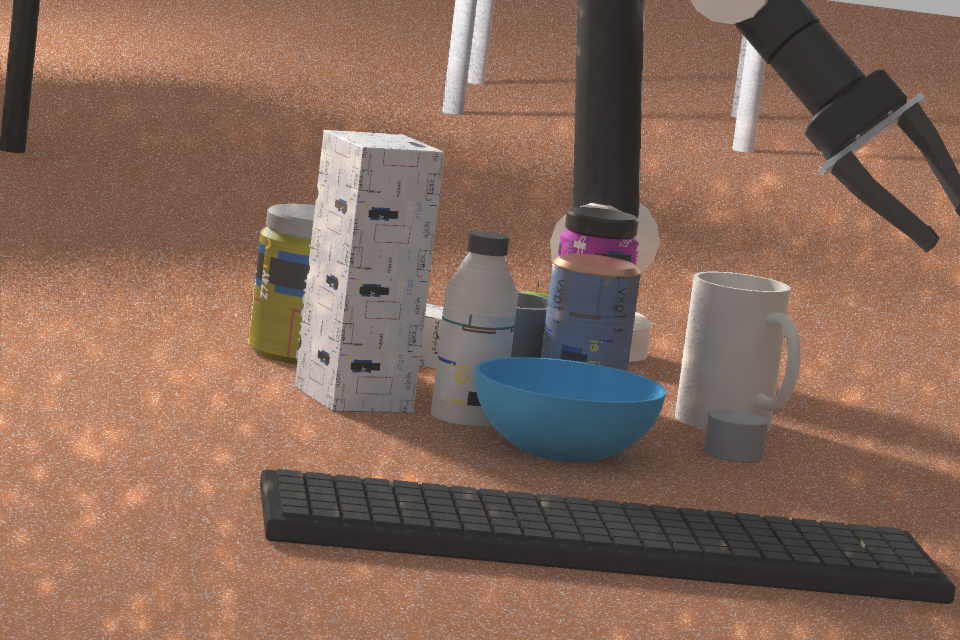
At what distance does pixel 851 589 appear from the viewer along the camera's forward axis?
6.611 ft

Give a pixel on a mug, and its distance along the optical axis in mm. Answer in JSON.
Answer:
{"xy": [736, 348], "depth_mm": 2436}

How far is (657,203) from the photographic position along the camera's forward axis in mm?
3604

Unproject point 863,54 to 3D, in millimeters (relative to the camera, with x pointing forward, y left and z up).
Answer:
(5752, -685, 474)

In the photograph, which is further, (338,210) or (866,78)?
(866,78)

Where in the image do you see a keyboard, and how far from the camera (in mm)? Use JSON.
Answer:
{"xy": [598, 536], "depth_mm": 2016}

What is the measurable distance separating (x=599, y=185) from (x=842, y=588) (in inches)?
27.48

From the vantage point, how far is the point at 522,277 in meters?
3.019

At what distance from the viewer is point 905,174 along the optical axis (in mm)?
4132

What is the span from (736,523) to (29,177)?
4.384ft

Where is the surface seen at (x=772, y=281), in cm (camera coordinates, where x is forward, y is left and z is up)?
(248.8, -22.6, 3.0)

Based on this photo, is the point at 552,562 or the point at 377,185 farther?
the point at 377,185

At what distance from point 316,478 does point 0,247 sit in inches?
33.31

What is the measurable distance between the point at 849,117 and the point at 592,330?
0.335m

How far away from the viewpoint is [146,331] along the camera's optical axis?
255.8 cm

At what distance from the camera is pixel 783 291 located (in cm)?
244.3

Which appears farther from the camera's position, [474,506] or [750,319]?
[750,319]

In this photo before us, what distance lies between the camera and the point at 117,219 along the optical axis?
3.062 metres

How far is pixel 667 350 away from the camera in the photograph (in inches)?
108.17
